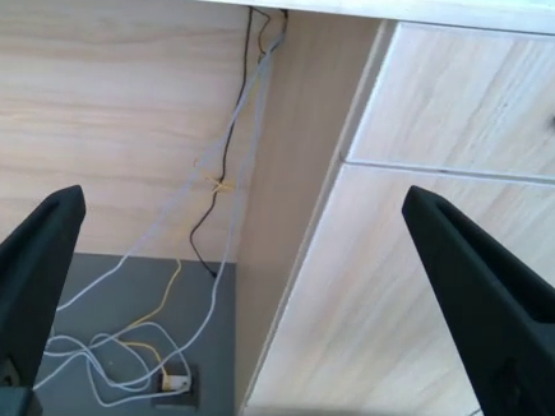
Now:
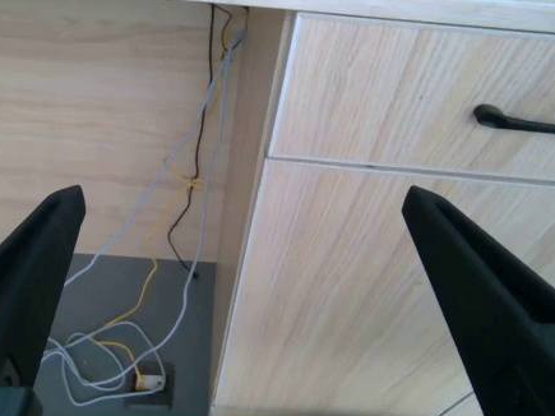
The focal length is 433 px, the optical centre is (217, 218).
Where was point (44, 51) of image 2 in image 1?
[78, 54]
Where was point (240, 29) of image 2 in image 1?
[277, 32]
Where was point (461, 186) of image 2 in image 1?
[529, 191]
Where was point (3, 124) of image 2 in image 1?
[32, 125]
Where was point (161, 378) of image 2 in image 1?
[187, 378]
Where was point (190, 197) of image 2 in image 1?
[215, 198]
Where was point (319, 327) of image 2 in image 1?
[366, 328]
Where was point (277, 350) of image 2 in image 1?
[320, 350]
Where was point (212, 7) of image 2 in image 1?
[251, 9]
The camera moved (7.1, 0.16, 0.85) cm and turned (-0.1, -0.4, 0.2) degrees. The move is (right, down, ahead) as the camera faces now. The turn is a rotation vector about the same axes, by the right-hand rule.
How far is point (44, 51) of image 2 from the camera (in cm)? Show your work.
In image 1: (78, 54)
Lens distortion: small
Without the rotation = (78, 54) rotated by (0.1, 0.4, -0.2) degrees = (81, 54)
Parallax in x = 81 - 44 = 37 px
Pixels from centre = 81 - 217 = -136 px
Depth = (focal length * move right - pixels from centre * move ahead) / parallax = (433 * 7.1 - (-136) * 0.85) / 37 = (3074.3 - (-115.6)) / 37 = 3189.9 / 37 = 86.2 cm
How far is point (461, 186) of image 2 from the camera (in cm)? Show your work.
In image 1: (529, 191)
Lens distortion: small
Without the rotation = (529, 191) rotated by (0.1, 0.4, -0.2) degrees = (534, 189)
Parallax in x = 534 - 461 = 73 px
Pixels from centre = 534 - 217 = 317 px
Depth = (focal length * move right - pixels from centre * move ahead) / parallax = (433 * 7.1 - 317 * 0.85) / 73 = (3074.3 - 269.45) / 73 = 2804.85 / 73 = 38.4 cm
